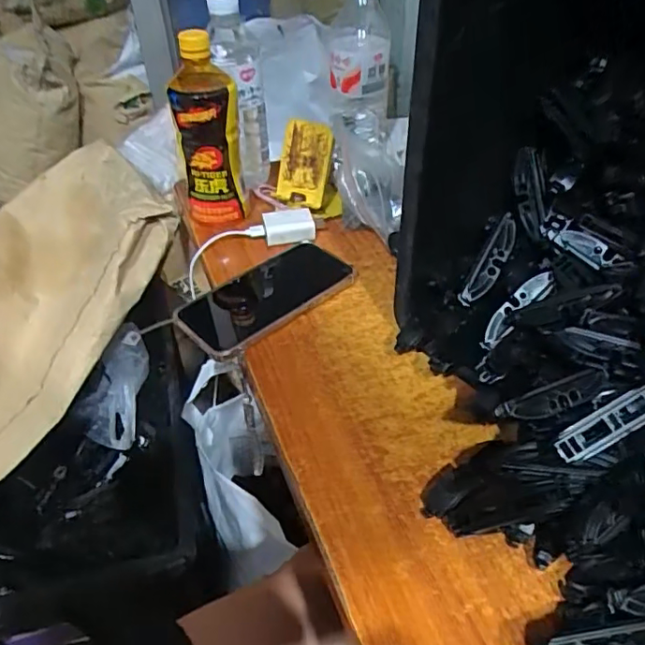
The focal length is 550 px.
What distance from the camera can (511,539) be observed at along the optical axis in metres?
0.346

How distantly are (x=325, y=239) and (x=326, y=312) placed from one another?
4.74 inches

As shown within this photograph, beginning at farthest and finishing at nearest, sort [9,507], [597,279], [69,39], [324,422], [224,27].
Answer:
[69,39]
[9,507]
[224,27]
[324,422]
[597,279]

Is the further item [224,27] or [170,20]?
[170,20]

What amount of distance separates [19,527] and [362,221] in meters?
0.603

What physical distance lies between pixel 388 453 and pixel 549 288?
0.563 ft

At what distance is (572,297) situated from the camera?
0.377 m

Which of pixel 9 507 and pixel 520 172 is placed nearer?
pixel 520 172

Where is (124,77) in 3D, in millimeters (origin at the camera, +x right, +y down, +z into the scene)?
(-466, -576, 1290)

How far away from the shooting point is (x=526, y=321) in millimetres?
398

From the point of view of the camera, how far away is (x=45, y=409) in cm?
70.9

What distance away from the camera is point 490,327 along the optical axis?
0.416 metres

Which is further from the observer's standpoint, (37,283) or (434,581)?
(37,283)

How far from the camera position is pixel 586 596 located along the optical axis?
30.6 centimetres

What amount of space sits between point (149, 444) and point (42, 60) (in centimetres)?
86.2

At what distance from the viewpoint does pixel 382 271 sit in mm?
561

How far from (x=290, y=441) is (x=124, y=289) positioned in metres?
0.405

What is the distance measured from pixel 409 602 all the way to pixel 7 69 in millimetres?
1360

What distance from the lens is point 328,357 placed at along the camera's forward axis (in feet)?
1.546

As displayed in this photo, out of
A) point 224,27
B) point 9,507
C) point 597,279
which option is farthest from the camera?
point 9,507

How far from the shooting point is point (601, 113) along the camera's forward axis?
39.2 cm

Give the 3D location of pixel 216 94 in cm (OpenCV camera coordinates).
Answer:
(-10.2, -22.0, 52.8)

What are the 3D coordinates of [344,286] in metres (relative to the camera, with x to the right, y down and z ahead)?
(0.022, -0.035, 0.539)
